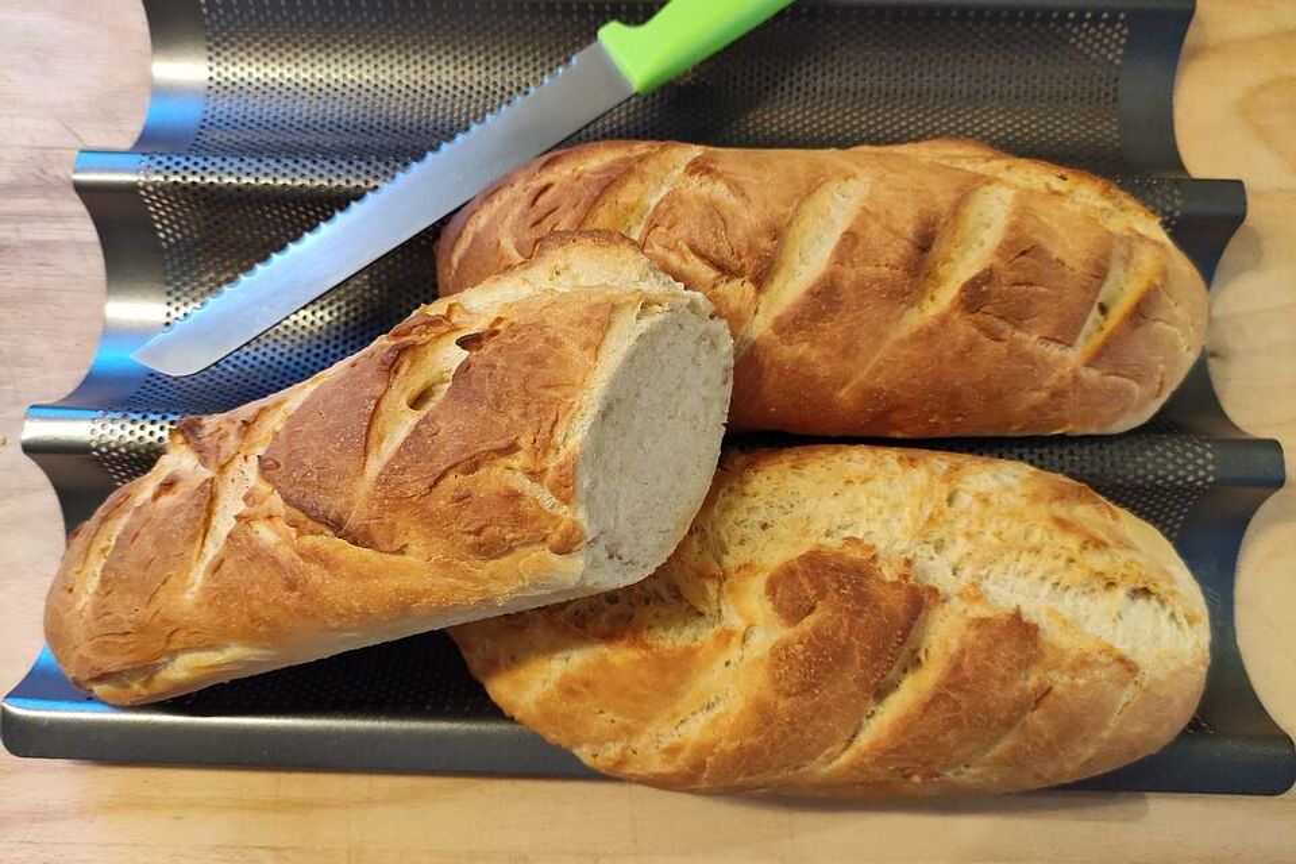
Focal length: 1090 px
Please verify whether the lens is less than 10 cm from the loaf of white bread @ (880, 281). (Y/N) N.
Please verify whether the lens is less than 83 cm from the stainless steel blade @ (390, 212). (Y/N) Y.
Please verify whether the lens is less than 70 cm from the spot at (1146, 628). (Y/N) Y.
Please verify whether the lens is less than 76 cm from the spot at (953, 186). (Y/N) Y.
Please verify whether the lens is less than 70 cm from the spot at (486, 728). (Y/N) Y.
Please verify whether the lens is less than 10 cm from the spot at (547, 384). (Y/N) N.
